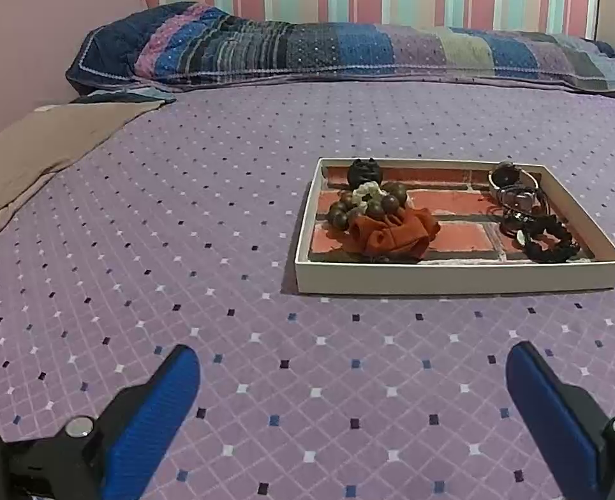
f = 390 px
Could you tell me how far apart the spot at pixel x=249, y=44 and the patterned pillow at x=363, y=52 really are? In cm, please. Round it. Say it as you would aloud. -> Thirty-seven centimetres.
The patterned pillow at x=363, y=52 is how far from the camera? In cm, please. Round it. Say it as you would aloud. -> One hundred seven centimetres.
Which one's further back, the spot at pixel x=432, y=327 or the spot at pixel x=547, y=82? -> The spot at pixel x=547, y=82.
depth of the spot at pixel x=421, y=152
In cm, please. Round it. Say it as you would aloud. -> Sixty-one centimetres.
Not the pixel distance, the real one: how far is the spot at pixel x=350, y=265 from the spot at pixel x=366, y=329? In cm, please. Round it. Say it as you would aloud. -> Six centimetres.
